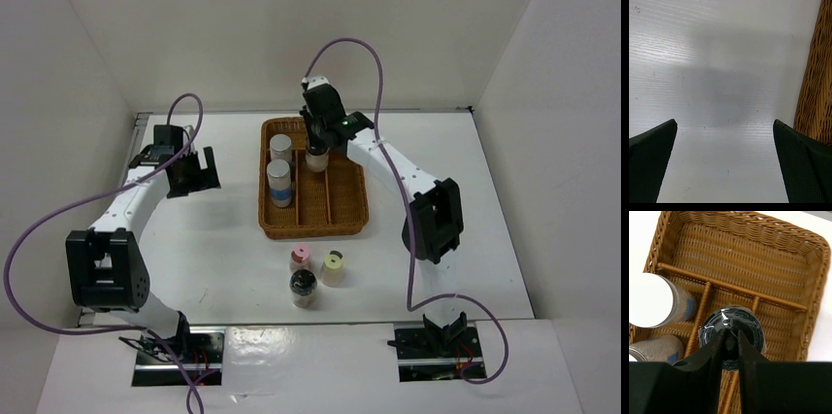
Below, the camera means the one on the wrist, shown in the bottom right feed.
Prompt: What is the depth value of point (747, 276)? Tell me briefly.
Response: Estimated at 12.8 in.

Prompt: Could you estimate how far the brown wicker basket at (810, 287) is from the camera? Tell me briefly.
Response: It's roughly 11.4 in from the lens.

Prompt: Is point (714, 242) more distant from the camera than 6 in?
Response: yes

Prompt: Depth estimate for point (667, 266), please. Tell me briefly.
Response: 10.7 in, roughly.

